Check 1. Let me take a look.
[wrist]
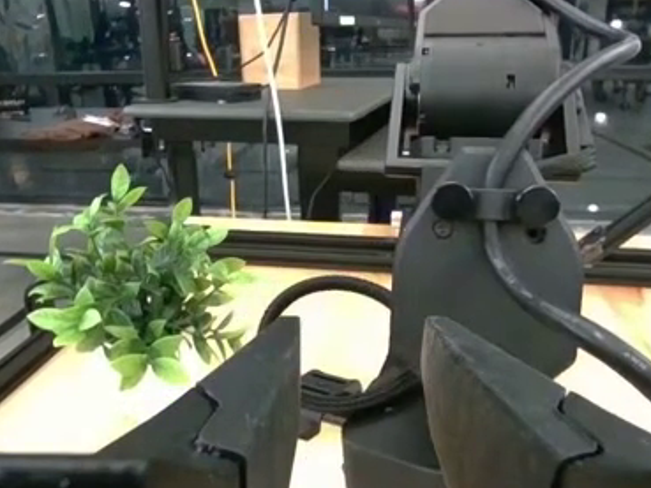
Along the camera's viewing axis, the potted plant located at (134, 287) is 15 inches out.
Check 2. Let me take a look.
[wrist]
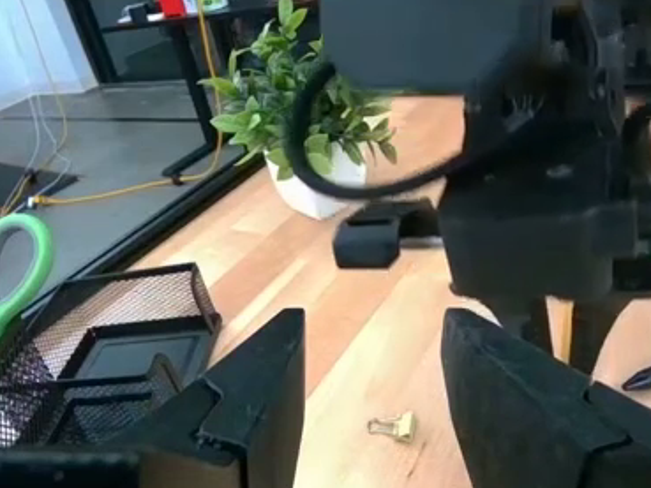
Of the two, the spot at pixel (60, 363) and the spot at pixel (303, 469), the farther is the spot at pixel (60, 363).
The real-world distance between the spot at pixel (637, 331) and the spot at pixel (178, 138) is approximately 141 inches.
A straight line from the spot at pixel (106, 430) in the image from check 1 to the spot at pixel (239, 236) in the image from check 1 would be 15 inches long.
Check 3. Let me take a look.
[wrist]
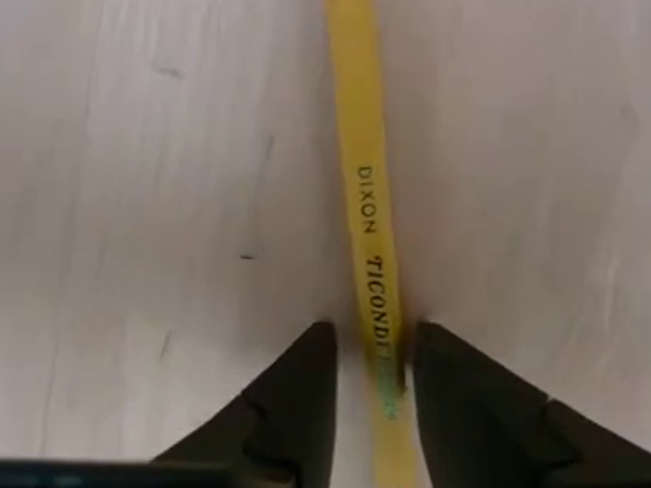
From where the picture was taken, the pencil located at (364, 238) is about 4 inches away.
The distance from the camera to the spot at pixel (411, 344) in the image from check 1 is 8 inches.
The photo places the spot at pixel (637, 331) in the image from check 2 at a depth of 13 inches.
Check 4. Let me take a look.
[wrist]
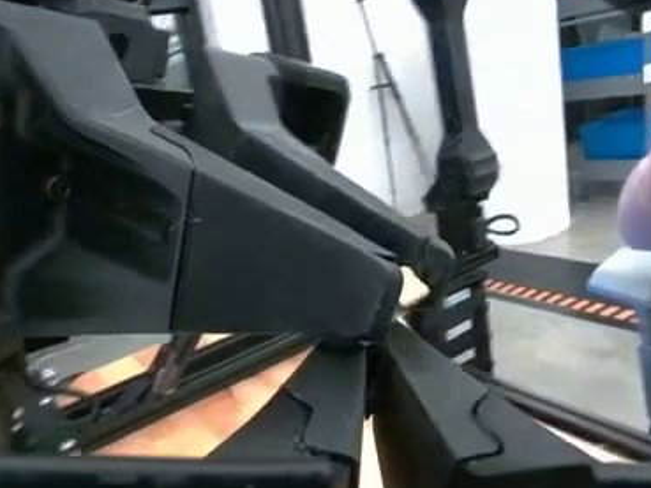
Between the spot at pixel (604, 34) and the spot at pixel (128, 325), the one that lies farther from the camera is the spot at pixel (604, 34).
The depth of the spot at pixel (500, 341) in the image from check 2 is 4 inches.
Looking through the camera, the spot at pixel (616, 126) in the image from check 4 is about 145 inches away.
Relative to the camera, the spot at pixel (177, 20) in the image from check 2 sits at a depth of 96 inches.
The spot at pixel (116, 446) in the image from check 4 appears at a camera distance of 20 inches.
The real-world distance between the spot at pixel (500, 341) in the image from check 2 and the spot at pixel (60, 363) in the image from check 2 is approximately 15 inches.
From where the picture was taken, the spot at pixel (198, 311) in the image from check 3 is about 4 inches away.
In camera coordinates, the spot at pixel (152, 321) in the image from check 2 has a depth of 16 inches.
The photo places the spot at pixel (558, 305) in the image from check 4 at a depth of 98 inches.
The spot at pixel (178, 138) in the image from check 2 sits 144 inches from the camera.
